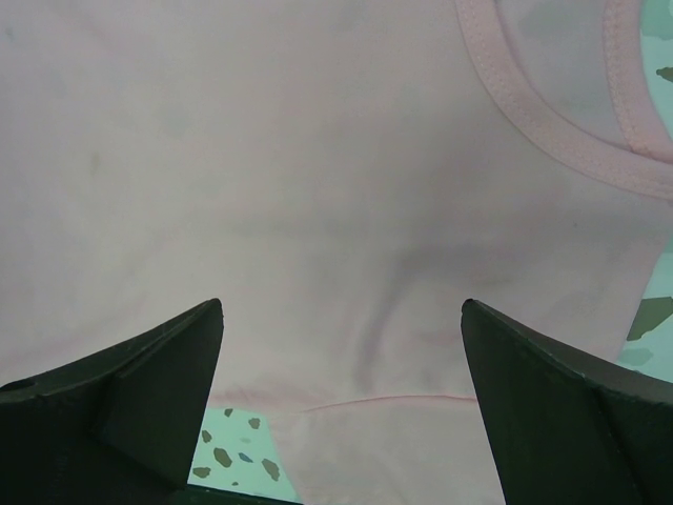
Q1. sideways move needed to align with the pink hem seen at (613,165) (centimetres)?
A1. right by 11.4

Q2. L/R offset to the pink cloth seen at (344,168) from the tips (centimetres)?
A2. right by 0.1

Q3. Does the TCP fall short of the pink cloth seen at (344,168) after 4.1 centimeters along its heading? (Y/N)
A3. Y

